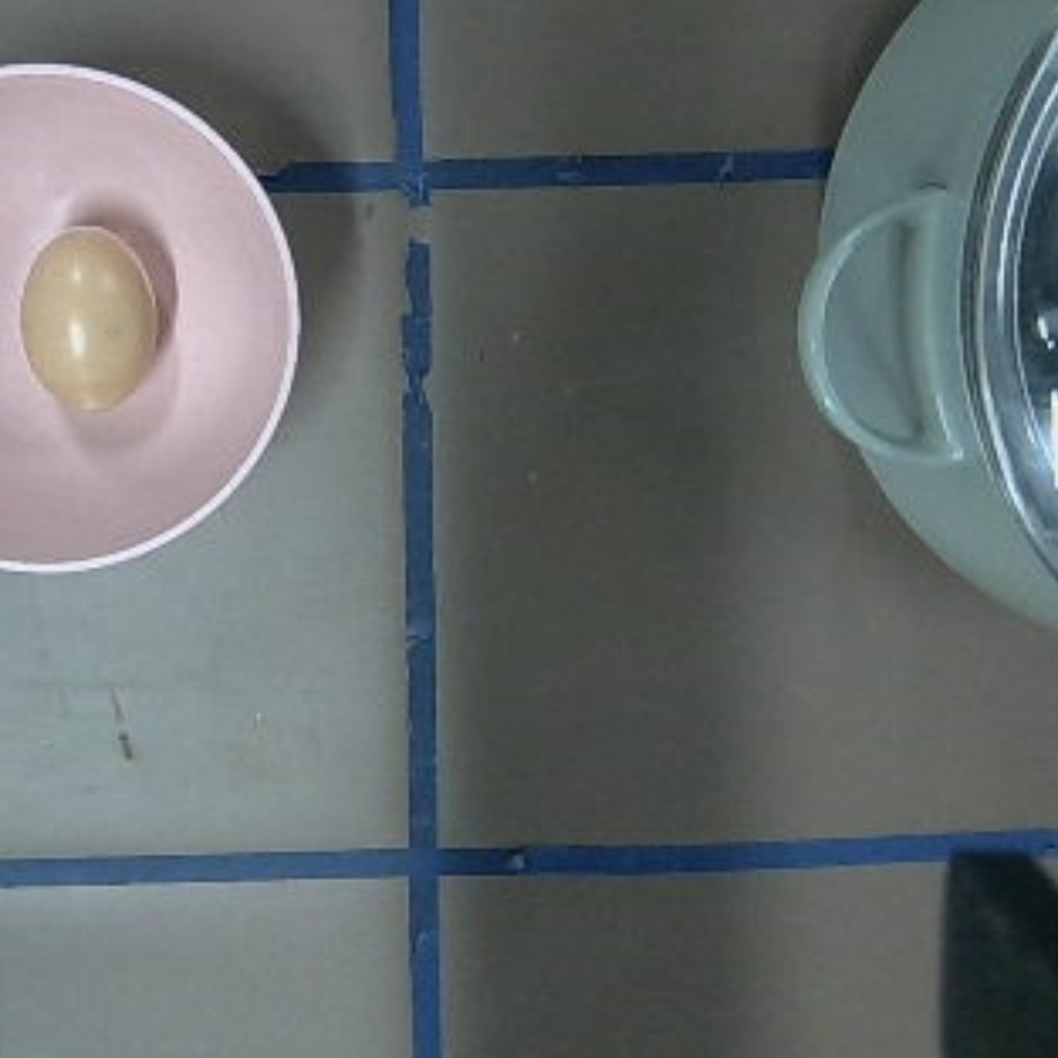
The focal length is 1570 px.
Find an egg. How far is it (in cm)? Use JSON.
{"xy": [89, 316], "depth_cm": 48.4}
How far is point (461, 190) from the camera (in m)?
0.522
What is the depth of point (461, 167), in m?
0.521
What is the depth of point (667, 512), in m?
0.533
